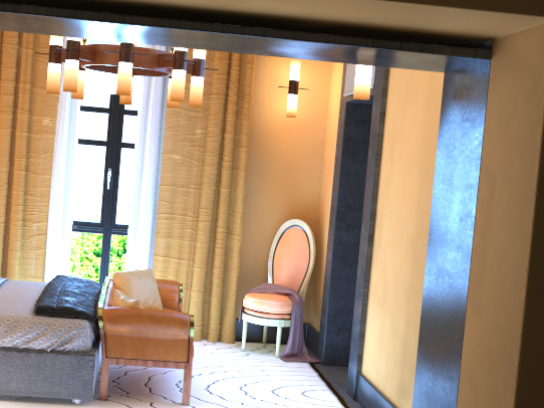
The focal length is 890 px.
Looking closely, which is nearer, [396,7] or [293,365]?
[396,7]

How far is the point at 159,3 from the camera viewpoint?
3588 mm

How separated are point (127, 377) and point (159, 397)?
530 millimetres

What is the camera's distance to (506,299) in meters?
3.51

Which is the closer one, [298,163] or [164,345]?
[164,345]

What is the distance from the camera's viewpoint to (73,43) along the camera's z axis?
550cm

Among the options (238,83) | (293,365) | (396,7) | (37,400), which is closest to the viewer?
(396,7)

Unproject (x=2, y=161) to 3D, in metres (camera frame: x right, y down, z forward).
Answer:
(-2.29, -0.36, 7.45)

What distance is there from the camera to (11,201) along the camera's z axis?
751 centimetres

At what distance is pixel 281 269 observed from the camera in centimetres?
785

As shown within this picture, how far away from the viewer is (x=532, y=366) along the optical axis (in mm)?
3361

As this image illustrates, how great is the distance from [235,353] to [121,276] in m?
1.26

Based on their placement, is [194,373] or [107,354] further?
[194,373]

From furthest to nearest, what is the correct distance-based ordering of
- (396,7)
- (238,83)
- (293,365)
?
1. (238,83)
2. (293,365)
3. (396,7)

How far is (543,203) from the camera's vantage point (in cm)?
333

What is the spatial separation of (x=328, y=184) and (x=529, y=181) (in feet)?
14.7

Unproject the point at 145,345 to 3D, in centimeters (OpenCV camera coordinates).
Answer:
(-81, 90, 564)

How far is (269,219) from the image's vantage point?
26.4 feet

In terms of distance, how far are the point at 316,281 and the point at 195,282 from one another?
43.2 inches

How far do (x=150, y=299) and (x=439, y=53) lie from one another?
12.2 ft

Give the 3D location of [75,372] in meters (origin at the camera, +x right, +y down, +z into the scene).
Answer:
(-1.21, 1.04, 5.42)

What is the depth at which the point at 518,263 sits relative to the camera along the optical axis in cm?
343

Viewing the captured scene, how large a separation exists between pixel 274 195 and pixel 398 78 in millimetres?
2347
